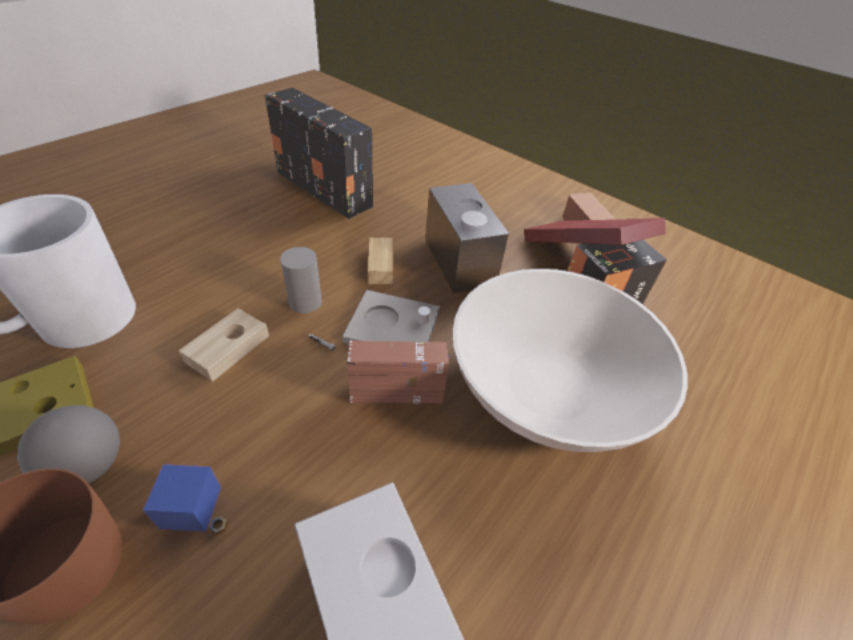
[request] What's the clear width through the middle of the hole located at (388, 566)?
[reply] 0.031 m.
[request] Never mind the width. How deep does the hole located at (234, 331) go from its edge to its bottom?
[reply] 0.011 m.
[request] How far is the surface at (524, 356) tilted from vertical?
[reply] 87 degrees.
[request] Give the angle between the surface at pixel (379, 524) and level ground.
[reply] 0 degrees.
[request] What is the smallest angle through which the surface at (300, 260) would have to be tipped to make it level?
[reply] 1 degree.
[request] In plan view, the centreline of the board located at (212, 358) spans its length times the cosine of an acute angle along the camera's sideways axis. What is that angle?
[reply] 57 degrees.
